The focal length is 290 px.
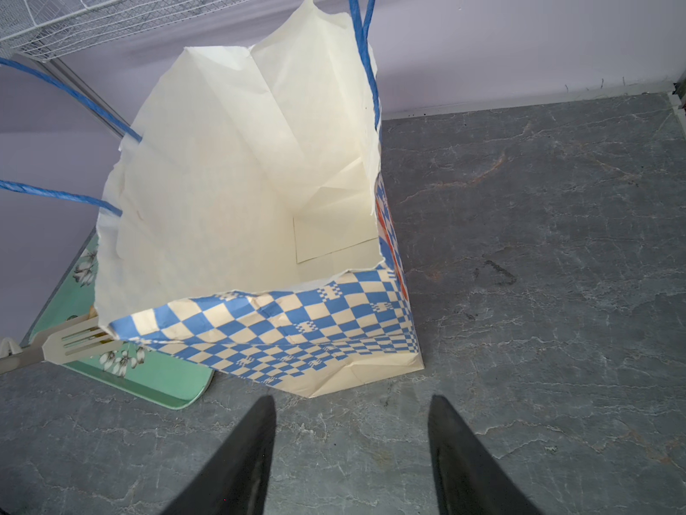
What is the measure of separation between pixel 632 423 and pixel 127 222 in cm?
46.8

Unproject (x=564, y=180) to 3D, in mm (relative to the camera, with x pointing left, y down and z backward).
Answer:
(-312, -102, -393)

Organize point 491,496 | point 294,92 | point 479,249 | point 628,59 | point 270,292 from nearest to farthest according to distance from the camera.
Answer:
point 491,496
point 270,292
point 294,92
point 479,249
point 628,59

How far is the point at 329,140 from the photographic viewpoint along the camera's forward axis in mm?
366

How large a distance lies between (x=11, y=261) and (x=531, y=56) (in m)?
1.073

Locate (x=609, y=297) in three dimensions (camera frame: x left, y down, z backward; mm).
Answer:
(-302, 42, -321)

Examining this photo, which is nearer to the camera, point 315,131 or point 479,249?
point 315,131

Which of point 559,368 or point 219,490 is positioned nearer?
point 219,490

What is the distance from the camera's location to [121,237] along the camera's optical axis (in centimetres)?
20.0

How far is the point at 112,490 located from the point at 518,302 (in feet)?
1.907

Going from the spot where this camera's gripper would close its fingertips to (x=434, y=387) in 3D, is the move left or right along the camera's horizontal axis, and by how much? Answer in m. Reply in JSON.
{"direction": "right", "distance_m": 0.105}

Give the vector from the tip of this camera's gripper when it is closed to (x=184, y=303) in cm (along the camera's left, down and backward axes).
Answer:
(8.1, -2.6, -5.2)

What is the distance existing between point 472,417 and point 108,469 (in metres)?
0.496

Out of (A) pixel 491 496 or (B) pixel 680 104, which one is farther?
(B) pixel 680 104

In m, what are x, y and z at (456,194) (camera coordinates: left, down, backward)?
(-0.175, -0.091, -0.435)

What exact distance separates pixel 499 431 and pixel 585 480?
0.075m

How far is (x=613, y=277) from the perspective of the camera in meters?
0.327

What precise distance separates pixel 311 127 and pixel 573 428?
0.410 m

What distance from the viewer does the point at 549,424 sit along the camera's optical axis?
29.2 centimetres

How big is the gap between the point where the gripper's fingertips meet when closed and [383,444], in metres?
0.281

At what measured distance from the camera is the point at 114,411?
463mm

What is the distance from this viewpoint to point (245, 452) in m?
0.072

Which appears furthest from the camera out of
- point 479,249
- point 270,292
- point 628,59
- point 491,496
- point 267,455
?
point 628,59

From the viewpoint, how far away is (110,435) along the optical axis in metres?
0.447

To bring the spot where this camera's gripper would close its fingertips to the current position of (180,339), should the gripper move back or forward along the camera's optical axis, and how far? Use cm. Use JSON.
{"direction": "forward", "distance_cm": 6.5}

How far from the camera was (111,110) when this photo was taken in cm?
76.0

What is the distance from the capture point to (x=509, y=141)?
1.463 feet
